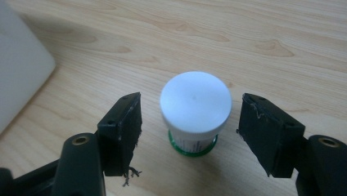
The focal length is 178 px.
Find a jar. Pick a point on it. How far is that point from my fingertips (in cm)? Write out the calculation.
Where the fingertips would meet: pixel (186, 111), depth ≈ 11.2 cm
Jar: pixel (194, 112), depth ≈ 9.5 cm
Ahead = object depth - fingertip depth = 9.5 - 11.2 = -1.7 cm
Right of the fingertips ≈ 0.3 cm
Down from the fingertips ≈ -0.1 cm
Total distance = √(ahead² + right² + down²) = √((-1.7)² + 0.3² + (-0.1)²) = 1.7 cm
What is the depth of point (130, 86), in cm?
17.3
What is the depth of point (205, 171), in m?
0.13
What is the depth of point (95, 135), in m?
0.07
